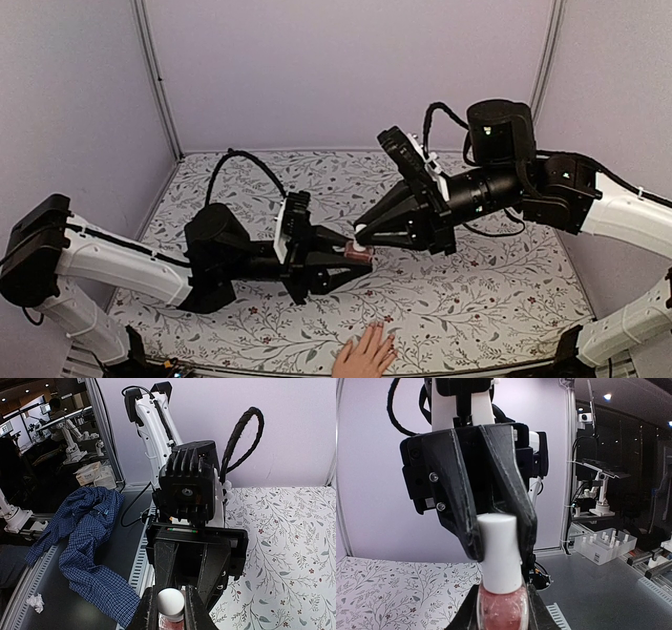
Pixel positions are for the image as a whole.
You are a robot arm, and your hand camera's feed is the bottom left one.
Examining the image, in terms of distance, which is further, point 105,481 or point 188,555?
point 105,481

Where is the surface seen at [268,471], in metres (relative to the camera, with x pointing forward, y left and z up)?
(0.689, -0.435, 0.137)

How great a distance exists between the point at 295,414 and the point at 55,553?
3.436ft

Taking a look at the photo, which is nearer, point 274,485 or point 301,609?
point 301,609

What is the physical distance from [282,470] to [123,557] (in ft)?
2.395

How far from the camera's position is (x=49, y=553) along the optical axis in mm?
562

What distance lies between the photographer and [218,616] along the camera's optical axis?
0.346 metres

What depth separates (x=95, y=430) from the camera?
106.3cm

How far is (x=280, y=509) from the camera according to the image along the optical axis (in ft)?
1.849

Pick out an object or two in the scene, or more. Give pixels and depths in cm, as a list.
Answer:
- blue checked shirt (87,546): 46.5 cm

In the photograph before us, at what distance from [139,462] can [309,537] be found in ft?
2.325

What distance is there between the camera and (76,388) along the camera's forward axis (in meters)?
0.614

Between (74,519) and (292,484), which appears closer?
(74,519)

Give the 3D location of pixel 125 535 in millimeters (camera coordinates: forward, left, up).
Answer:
(585, 145, -110)

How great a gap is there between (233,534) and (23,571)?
0.759 m

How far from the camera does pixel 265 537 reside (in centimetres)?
49.0

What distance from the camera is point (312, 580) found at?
0.343 m

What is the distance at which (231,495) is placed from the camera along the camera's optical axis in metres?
0.676
